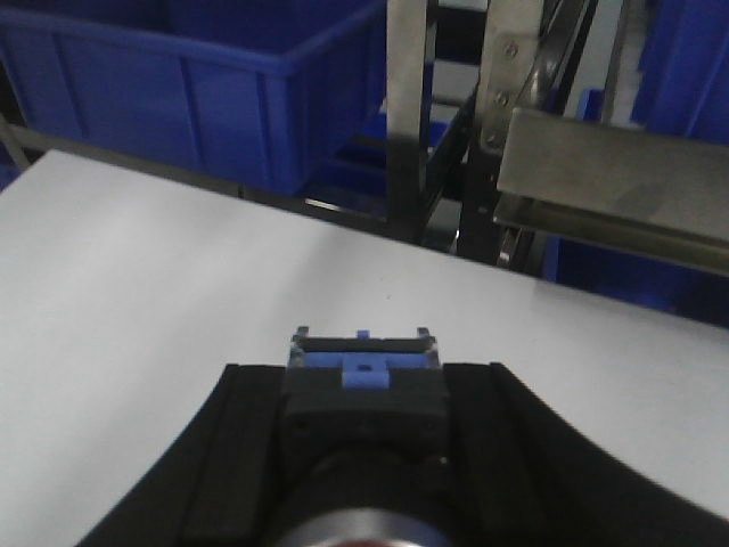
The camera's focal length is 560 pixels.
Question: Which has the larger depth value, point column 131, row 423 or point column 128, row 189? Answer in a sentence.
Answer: Point column 128, row 189 is further away.

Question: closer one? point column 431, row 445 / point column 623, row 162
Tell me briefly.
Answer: Point column 431, row 445, I think.

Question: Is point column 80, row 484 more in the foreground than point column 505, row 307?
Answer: yes

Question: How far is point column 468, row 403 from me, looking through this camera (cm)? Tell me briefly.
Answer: 9.9 cm or so.

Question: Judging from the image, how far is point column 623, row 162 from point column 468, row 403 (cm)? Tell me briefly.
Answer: Roughly 36.8 cm in a straight line.

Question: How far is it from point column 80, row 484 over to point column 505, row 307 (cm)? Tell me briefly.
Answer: Close to 37.8 cm.

